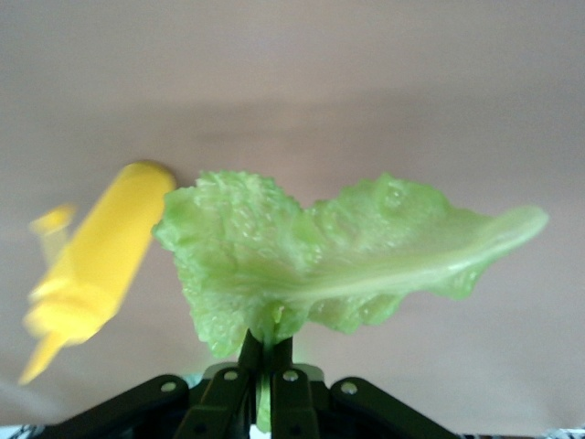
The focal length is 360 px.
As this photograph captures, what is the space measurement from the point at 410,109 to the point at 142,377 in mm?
603

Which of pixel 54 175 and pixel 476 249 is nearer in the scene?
pixel 476 249

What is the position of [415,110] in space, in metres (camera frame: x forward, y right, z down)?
(0.261, 0.089, -0.082)

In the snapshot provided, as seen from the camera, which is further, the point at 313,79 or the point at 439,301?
the point at 439,301

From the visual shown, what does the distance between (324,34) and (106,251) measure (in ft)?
0.678

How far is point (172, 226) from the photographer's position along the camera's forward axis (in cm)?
14.1

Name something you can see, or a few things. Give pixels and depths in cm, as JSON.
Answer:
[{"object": "leaf", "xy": [311, 266], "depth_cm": 13.1}]

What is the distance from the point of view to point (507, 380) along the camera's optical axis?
556mm

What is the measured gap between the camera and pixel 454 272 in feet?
0.384

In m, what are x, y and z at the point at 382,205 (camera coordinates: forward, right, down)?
(0.133, 0.033, -0.006)

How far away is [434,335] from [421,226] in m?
0.406

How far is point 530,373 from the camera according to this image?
53.8cm

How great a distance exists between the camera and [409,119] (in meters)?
0.266

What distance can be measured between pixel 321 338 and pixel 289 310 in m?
0.386

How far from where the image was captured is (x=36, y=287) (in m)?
0.438

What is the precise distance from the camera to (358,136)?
277 millimetres

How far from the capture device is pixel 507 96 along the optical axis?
252 mm
